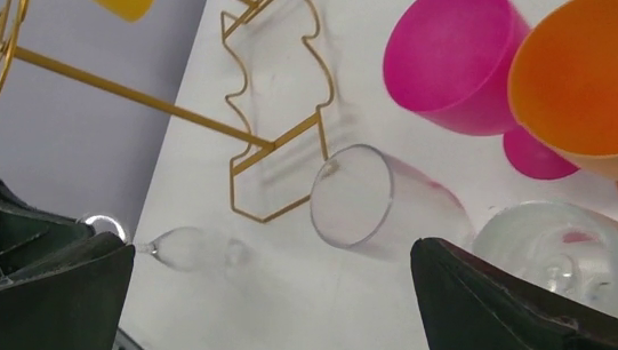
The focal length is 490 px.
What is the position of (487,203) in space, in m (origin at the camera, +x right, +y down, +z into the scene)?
(0.148, 0.024, 0.421)

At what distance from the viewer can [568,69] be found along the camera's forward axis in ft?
0.886

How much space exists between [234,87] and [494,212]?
17.83 inches

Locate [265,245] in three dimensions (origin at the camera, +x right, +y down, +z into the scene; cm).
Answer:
(-5.4, 8.6, 60.1)

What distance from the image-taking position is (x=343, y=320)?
48.9 cm

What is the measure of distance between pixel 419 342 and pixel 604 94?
248 mm

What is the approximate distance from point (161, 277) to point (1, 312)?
70.6 cm

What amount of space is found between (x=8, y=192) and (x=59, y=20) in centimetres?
42.4

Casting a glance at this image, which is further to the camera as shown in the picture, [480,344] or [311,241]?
[311,241]

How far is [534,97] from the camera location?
261 mm

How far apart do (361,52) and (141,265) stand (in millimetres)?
501

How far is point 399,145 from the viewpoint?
50.2cm

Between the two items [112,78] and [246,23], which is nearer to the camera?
[246,23]

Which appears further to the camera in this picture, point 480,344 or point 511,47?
point 511,47

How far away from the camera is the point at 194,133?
0.791 meters

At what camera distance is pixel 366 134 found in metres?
0.537

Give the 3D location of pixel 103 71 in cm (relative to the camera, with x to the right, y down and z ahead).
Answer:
(-35.3, -17.7, 82.3)

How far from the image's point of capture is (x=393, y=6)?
55.9 cm

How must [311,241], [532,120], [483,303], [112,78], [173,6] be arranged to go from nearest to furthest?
1. [483,303]
2. [532,120]
3. [311,241]
4. [112,78]
5. [173,6]

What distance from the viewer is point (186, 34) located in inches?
36.48

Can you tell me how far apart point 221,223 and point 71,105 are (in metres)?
0.348

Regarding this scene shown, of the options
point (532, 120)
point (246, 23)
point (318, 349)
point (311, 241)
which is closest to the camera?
point (532, 120)

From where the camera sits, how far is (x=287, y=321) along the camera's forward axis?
1.774ft
